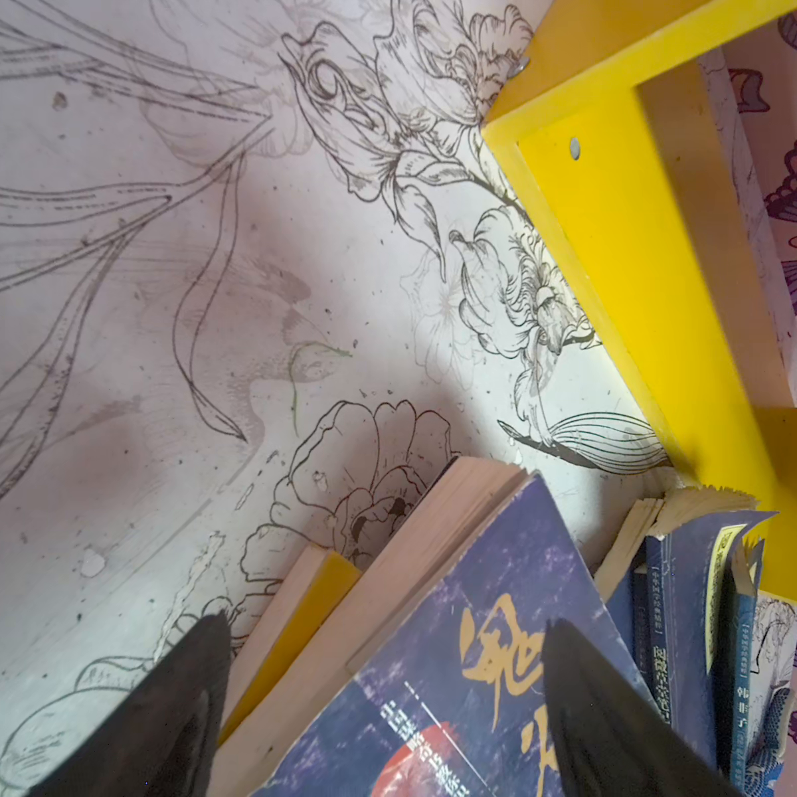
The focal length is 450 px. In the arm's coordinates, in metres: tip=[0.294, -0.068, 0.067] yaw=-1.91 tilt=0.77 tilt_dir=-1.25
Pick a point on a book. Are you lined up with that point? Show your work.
Book: at (323, 574)
Spot straight below the gripper: (262, 559)
Error right in the image ≈ 0.013 m
Error up in the image ≈ -0.003 m
Image right, in the arm's axes = (cos(yaw), sin(yaw)) = (cos(-1.91), sin(-1.91)) = (-0.333, -0.943)
Image up, in the arm's axes = (-sin(yaw), cos(yaw)) = (0.943, -0.333)
Move = error right × image right + error up × image up = 0.013 × (-0.333, -0.943) + (-0.003) × (0.943, -0.333) = (-0.007, -0.011) m
Target = tip + move = (0.294, -0.068) + (-0.007, -0.011) = (0.287, -0.079) m
Distance to move = √((-0.007)² + (-0.011)²) = 0.013 m
Lined up (within 0.02 m)? 0.013 < 0.02, so yes
